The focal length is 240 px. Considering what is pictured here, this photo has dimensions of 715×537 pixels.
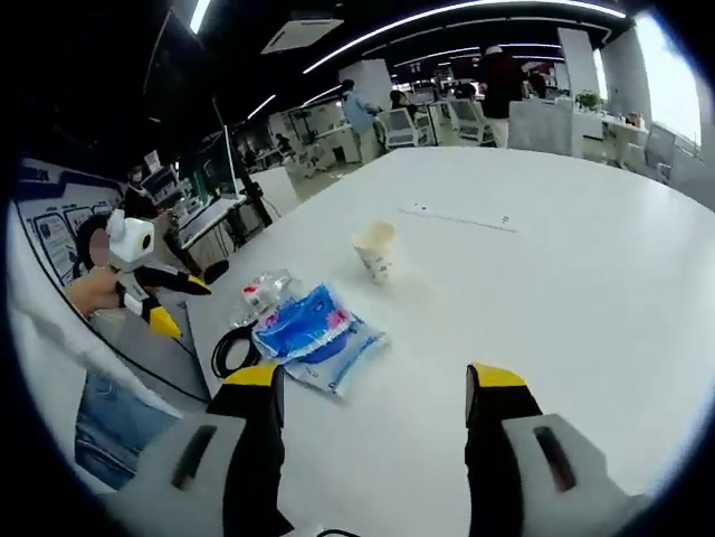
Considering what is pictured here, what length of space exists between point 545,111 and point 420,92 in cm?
250.8

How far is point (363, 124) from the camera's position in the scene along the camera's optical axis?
3262 mm

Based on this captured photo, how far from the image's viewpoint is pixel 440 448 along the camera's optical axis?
0.561ft

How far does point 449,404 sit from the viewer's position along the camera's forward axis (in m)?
0.207

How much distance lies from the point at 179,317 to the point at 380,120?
10.664ft

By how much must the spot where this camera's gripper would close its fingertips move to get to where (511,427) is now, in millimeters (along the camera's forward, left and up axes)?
(-81, -30, 7)

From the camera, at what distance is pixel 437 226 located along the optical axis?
475 millimetres

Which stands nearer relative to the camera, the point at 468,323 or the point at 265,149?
the point at 468,323

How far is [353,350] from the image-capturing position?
290 millimetres

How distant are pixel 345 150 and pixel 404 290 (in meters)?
4.605

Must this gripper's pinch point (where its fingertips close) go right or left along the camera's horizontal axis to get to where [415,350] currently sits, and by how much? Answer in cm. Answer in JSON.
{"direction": "right", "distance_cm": 4.6}

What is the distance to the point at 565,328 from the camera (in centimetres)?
21.3

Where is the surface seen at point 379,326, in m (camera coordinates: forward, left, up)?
(0.323, -0.014, -0.091)

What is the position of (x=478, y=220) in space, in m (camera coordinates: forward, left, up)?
(0.447, -0.226, 0.084)

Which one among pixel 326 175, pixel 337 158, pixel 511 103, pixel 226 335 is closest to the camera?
pixel 226 335

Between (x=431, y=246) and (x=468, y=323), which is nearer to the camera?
(x=468, y=323)

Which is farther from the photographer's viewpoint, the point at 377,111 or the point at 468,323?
the point at 377,111

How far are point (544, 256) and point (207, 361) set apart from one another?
2.105 feet

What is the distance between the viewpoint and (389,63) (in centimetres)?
426.8

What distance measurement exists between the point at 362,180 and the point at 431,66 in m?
3.129

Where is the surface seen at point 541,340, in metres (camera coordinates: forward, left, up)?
(0.219, -0.209, -0.096)

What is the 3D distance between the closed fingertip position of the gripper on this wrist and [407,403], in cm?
14.2

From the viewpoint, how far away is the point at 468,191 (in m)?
0.558

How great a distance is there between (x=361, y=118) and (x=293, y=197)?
192.9cm

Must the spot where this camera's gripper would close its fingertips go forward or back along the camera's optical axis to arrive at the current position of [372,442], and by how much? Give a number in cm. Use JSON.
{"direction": "forward", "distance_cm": 6.8}

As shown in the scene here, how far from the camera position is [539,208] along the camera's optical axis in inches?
16.38

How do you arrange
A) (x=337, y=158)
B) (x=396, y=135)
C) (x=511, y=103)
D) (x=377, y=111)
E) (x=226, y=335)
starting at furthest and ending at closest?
(x=337, y=158)
(x=377, y=111)
(x=396, y=135)
(x=511, y=103)
(x=226, y=335)
